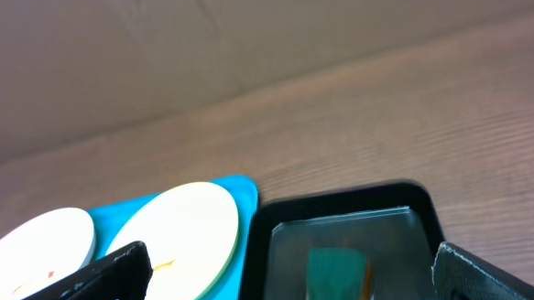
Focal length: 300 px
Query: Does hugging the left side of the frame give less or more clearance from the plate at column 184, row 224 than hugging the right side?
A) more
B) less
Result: B) less
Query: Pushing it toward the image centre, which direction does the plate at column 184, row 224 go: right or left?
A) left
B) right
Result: B) right
